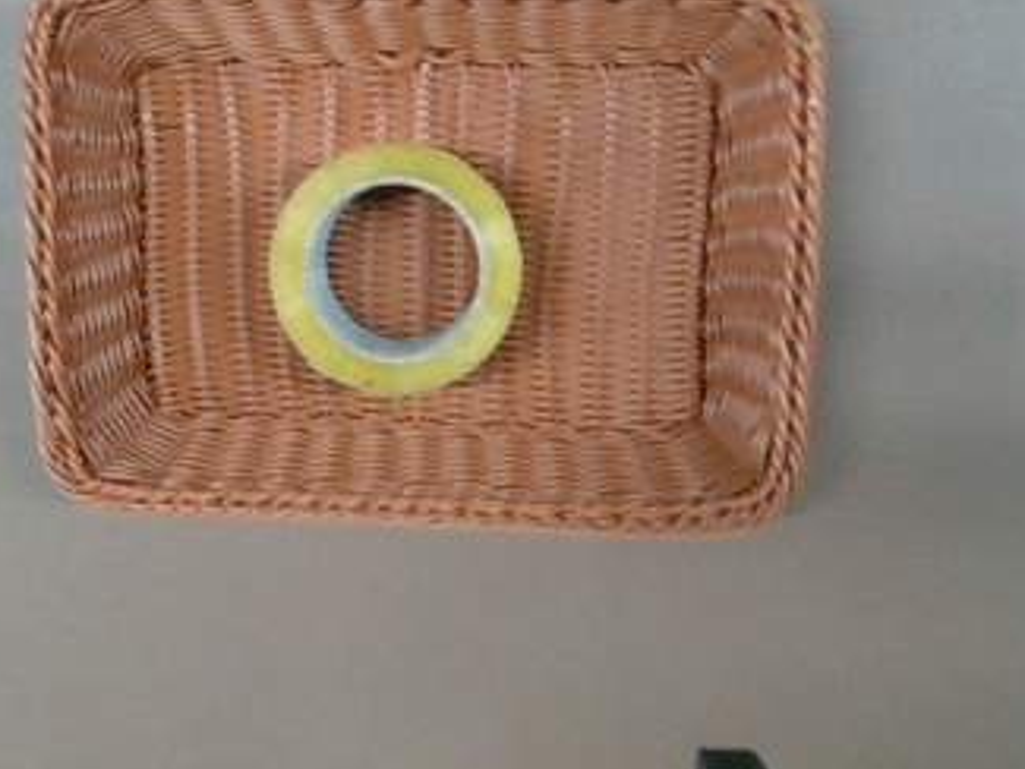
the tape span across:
11.3 centimetres
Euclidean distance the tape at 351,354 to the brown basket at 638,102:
17.9 centimetres
